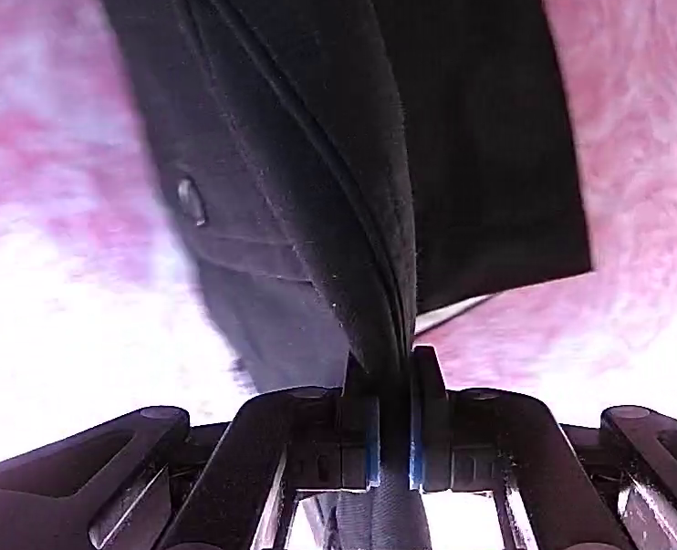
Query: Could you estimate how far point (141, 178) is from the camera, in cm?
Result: 31.6 centimeters
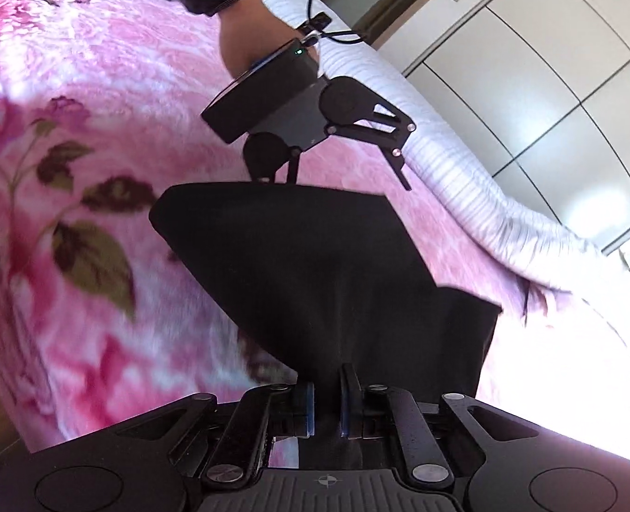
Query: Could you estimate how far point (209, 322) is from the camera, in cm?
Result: 22.5 centimeters
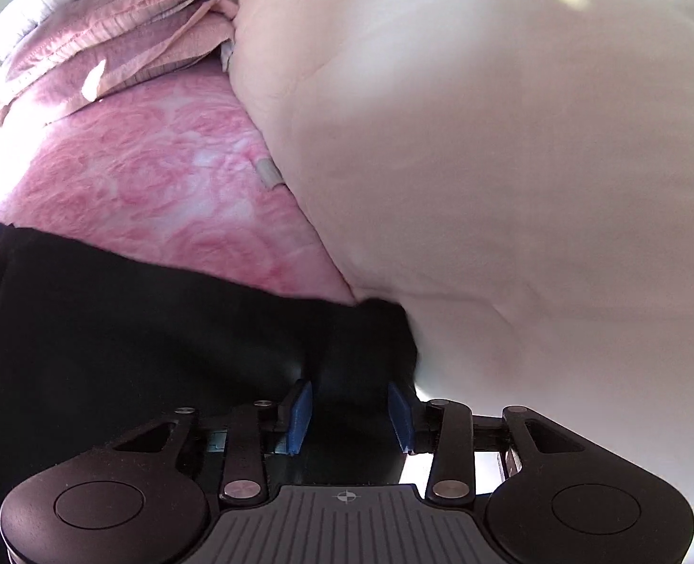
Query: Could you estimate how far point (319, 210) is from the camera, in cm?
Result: 23.7 centimeters
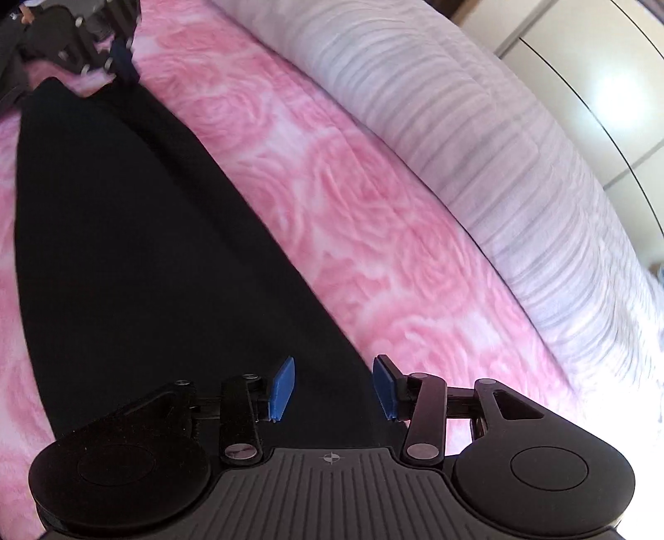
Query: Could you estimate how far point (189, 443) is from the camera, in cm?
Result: 5.6 centimeters
